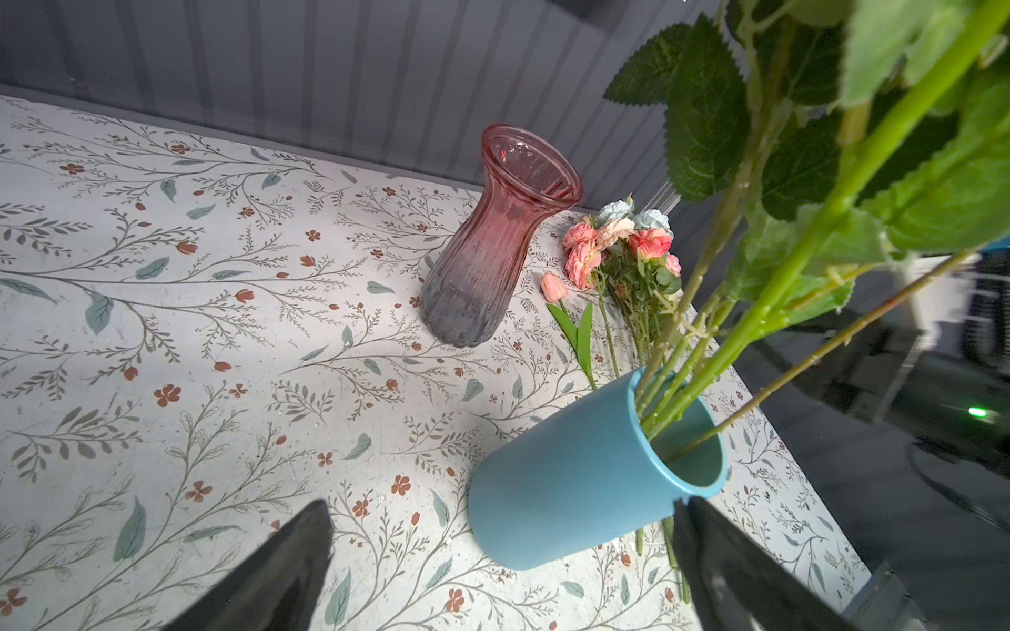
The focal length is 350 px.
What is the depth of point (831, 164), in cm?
10.8
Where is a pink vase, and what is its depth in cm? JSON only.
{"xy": [468, 268], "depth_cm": 35.3}
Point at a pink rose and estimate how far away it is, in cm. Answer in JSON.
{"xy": [650, 242], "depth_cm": 58.7}
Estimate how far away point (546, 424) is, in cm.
26.0
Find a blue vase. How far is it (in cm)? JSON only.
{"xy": [580, 482], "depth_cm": 21.3}
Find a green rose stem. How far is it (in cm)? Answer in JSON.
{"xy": [875, 150], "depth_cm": 9.5}
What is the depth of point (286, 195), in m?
0.445
